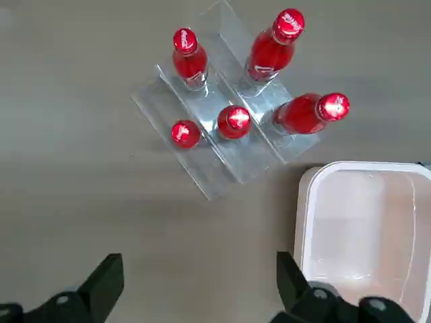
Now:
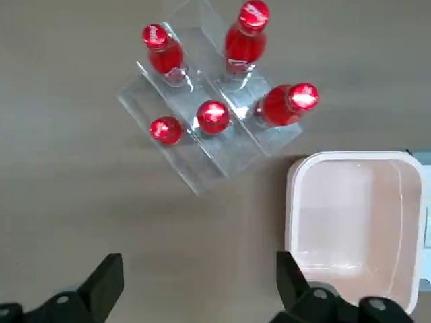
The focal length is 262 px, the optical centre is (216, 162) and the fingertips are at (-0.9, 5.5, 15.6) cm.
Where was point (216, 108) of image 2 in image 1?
[242, 113]
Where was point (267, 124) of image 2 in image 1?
[287, 132]
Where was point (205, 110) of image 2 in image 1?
[229, 115]
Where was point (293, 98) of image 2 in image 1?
[325, 107]
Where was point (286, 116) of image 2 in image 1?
[313, 124]
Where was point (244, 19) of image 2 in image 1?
[280, 27]
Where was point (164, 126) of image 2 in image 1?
[185, 129]
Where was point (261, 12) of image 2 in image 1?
[297, 21]
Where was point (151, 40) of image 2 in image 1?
[181, 44]
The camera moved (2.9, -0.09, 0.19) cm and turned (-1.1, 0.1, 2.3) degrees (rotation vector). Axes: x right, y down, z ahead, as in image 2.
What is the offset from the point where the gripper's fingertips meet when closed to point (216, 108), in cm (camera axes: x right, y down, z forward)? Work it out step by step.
Same point in image 1: (242, 113)
Lens distortion: small
Without the rotation = (242, 113) rotated by (1.1, -0.1, -2.3) degrees = (240, 107)
Shift in x = 240 − 216 = 24 px
Pixels from centre = 240 − 216 = 24 px
Depth = (focal length × move right − pixels from centre × move ahead) ÷ shift = (262 × 2.9 − 24 × 0.19) ÷ 24 = (759.8 − 4.56) ÷ 24 = 755.24 ÷ 24 = 31.5 cm
Right of the camera = (x − centre x) × depth ÷ focal length = (216 − 216) × 31.5 ÷ 262 = 0.0 cm
Down from the camera = (y − centre y) × depth ÷ focal length = (108 − 162) × 31.5 ÷ 262 = -6.5 cm
From the fingertips = (right, down, depth) − fingertips = (0.0, -6.5, 31.5) − (-0.9, 5.5, 15.6) = (0.9, -12.0, 15.9) cm
Between the fingers? no
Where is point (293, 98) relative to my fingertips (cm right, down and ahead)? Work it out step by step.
Same point in image 1: (325, 107)
Lens distortion: small
Without the rotation = (325, 107) rotated by (1.1, -0.1, -2.3) degrees = (323, 97)
Shift in x = 323 − 293 = 30 px
Pixels from centre = 323 − 216 = 107 px
Depth = (focal length × move right − pixels from centre × move ahead) ÷ shift = (262 × 2.9 − 107 × 0.19) ÷ 30 = (759.8 − 20.33) ÷ 30 = 739.47 ÷ 30 = 24.6 cm
Right of the camera ≈ 7.4 cm
Down from the camera ≈ -6.1 cm
From the fingertips = (right, down, depth) − fingertips = (7.4, -6.1, 24.6) − (-0.9, 5.5, 15.6) = (8.3, -11.6, 9.0) cm
Between the fingers? no
